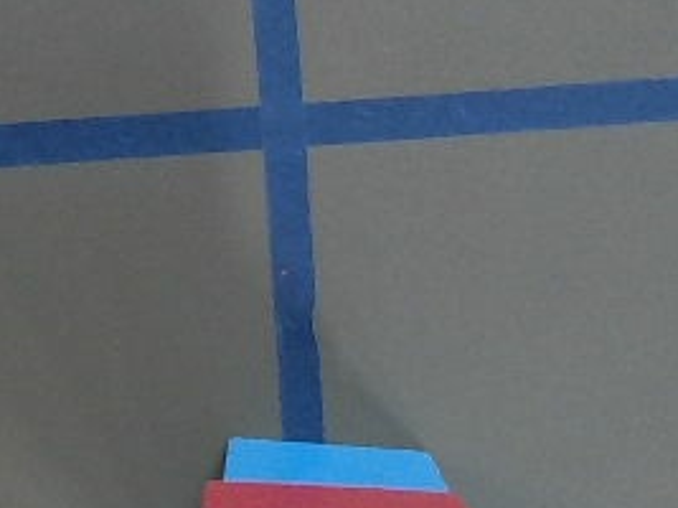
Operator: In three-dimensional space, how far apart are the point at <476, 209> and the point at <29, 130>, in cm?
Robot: 10.4 cm
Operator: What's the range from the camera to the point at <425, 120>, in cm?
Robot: 27.2 cm
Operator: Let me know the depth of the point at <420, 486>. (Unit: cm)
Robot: 24.6 cm
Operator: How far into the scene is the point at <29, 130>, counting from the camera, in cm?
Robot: 26.7 cm
